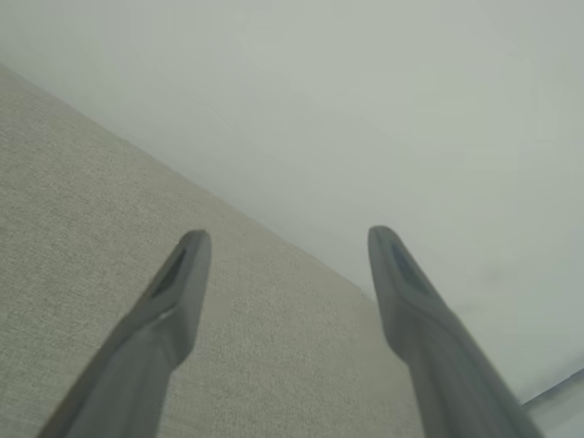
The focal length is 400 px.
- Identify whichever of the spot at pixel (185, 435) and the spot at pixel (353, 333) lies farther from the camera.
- Probably the spot at pixel (353, 333).
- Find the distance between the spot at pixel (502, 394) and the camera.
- It's 6 centimeters away.
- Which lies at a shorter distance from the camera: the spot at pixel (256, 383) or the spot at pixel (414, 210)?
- Should be the spot at pixel (256, 383).
